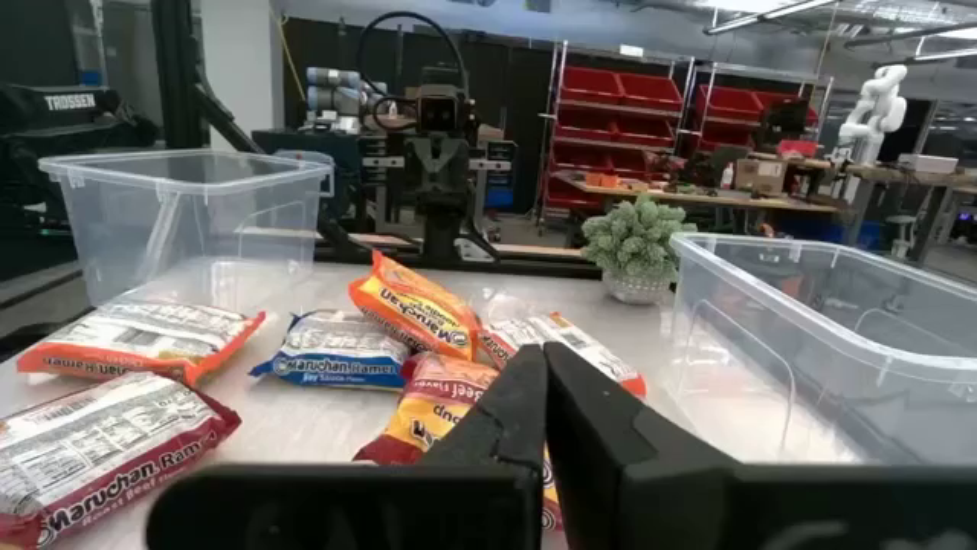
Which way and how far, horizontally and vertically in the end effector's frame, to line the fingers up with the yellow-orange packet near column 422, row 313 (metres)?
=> 0.074 m left, 0.137 m down
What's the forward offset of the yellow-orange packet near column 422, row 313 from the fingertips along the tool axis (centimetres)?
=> 32.2 cm
